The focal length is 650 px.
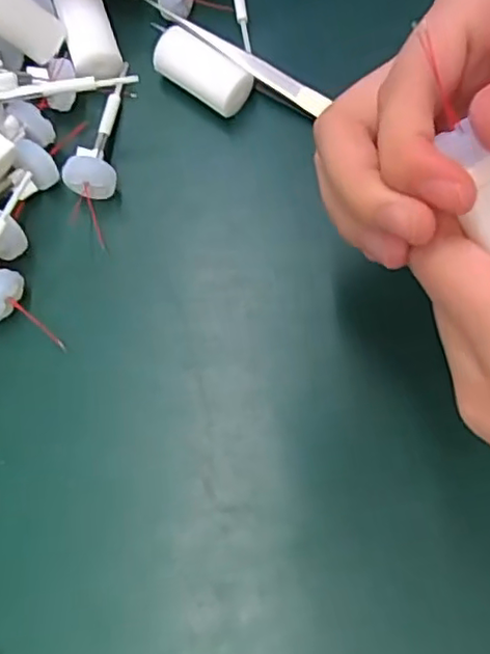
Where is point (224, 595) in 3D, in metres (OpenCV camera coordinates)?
(-0.007, 0.095, 0.229)

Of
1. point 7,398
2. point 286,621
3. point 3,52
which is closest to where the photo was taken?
point 286,621

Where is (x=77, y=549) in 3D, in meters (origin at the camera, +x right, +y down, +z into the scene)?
(-0.061, 0.081, 0.237)

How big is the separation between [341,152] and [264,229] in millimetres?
102

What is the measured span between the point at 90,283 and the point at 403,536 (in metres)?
0.154

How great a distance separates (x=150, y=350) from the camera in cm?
25.6

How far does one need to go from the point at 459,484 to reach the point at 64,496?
5.72 inches

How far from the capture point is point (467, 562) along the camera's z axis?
225 mm

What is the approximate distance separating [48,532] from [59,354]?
6.6cm

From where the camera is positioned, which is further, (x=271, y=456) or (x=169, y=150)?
(x=169, y=150)

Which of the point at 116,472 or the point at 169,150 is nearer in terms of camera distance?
the point at 116,472

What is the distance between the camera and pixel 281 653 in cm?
22.3

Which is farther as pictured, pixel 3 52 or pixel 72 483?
pixel 3 52

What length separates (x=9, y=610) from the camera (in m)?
0.232

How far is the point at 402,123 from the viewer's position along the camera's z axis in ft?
0.520

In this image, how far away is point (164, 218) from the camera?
277 mm

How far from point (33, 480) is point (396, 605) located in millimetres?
140

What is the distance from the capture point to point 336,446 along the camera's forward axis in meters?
0.240

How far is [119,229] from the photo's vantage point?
0.272 m

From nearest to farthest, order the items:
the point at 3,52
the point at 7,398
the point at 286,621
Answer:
1. the point at 286,621
2. the point at 7,398
3. the point at 3,52

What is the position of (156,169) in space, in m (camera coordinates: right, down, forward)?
(-0.038, -0.068, 0.282)

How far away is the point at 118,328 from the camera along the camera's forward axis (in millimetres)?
259

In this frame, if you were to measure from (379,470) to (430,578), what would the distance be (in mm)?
41
